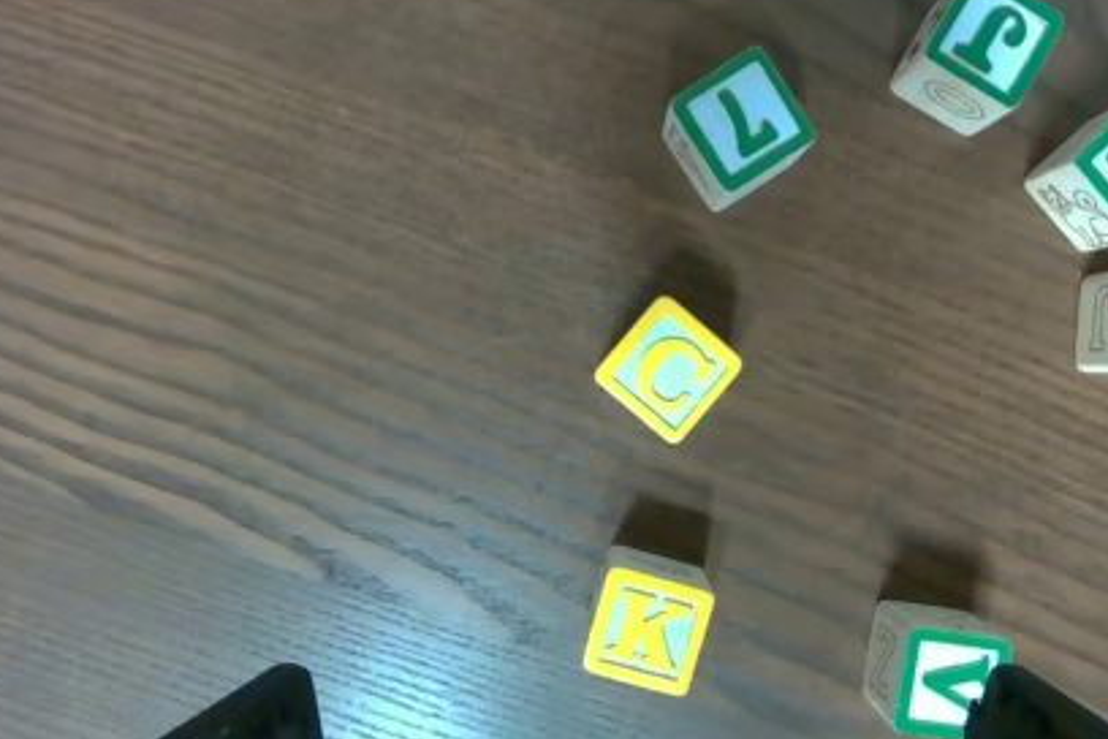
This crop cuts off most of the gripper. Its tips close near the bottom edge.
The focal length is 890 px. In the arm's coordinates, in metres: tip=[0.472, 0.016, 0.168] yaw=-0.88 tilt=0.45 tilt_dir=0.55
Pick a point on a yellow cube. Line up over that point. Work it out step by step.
Yellow cube: at (666, 373)
Spot straight below the gripper: (599, 510)
Offset right in the image ≈ 0.017 m
Offset up in the image ≈ 0.041 m
Image right, in the arm's axes = (cos(yaw), sin(yaw)) = (cos(-0.88), sin(-0.88)) = (0.637, -0.771)
Image up, in the arm's axes = (-sin(yaw), cos(yaw)) = (0.771, 0.637)
Move = offset right × image right + offset up × image up = 0.017 × (0.637, -0.771) + 0.041 × (0.771, 0.637) = (0.042, 0.013) m
New position = tip + move = (0.472, 0.016) + (0.042, 0.013) = (0.514, 0.029) m
Distance to move = √(0.042² + 0.013²) = 0.044 m
Already lined up (within 0.02 m)? 0.044 ≥ 0.02, so no
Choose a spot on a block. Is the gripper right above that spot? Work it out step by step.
Block: at (973, 61)
Spot straight below the gripper: (599, 510)
Offset right in the image ≈ 0.100 m
Offset up in the image ≈ 0.127 m
Image right, in the arm's axes = (cos(yaw), sin(yaw)) = (cos(-0.88), sin(-0.88)) = (0.637, -0.771)
Image up, in the arm's axes = (-sin(yaw), cos(yaw)) = (0.771, 0.637)
Move = offset right × image right + offset up × image up = 0.100 × (0.637, -0.771) + 0.127 × (0.771, 0.637) = (0.162, 0.004) m
New position = tip + move = (0.472, 0.016) + (0.162, 0.004) = (0.634, 0.020) m
Distance to move = √(0.162² + 0.004²) = 0.162 m
Lined up (within 0.02 m)? 0.162 ≥ 0.02, so no
